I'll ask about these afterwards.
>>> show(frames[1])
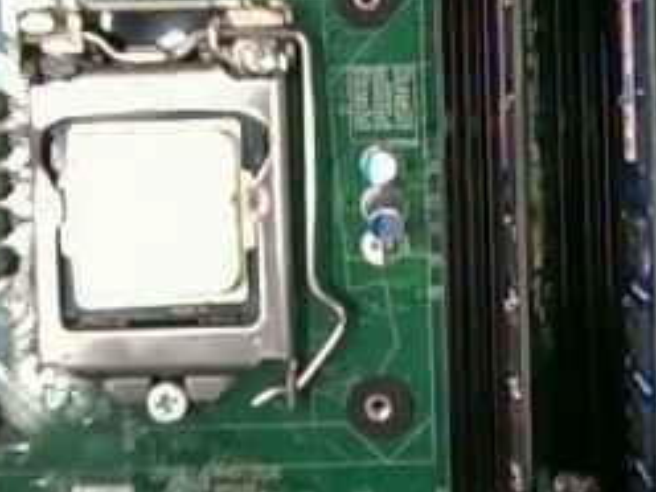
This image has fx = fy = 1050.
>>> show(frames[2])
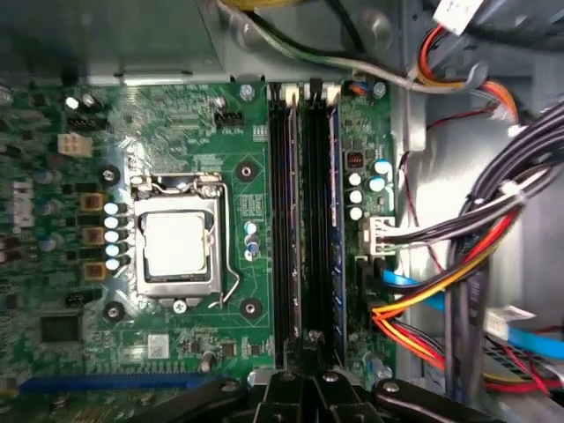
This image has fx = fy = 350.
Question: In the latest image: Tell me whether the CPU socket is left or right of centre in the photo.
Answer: left

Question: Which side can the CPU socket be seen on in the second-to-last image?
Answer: left

